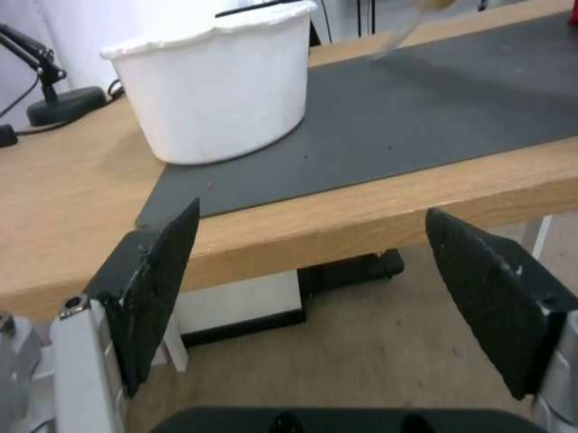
1. What's the additional depth of the spot at (169, 397) compared with the spot at (104, 70) (mm)?
234
2. Distance from camera: which is greater, the spot at (225, 395) or the spot at (211, 325)?
spot at (211, 325)
3. farther from camera: the spot at (268, 169) than the spot at (354, 273)? Answer yes or no.
no
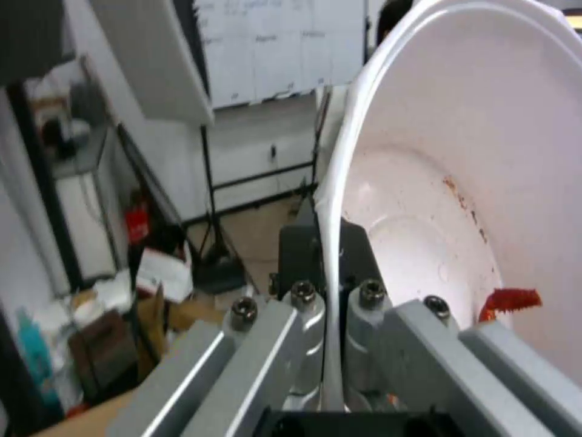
4. What's the additional depth of the spot at (257, 45) compared with the spot at (32, 391) (mm)?
1931
5. Distance from camera: which is greater, the spot at (559, 332) or the spot at (248, 226)?
spot at (248, 226)
6. farther from camera: the spot at (327, 96) than the spot at (535, 206)? Answer yes or no.
yes
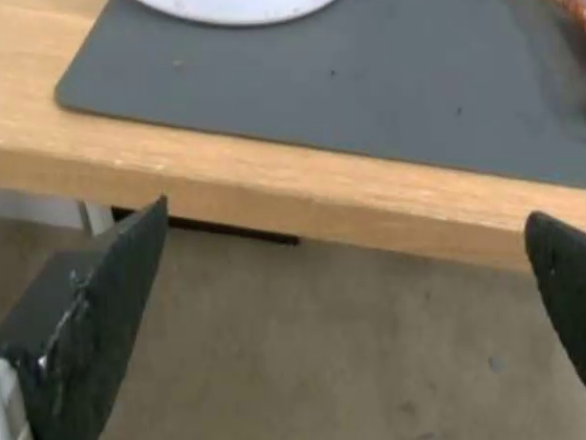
7. What's the additional depth of the spot at (77, 54) compared with the spot at (60, 172) (mm)?
37
8. Distance from camera: which is greater, the spot at (581, 170) or the spot at (538, 57)?
spot at (538, 57)
9. farther from camera: the spot at (515, 377) than the spot at (303, 201)? Answer yes or no.
yes
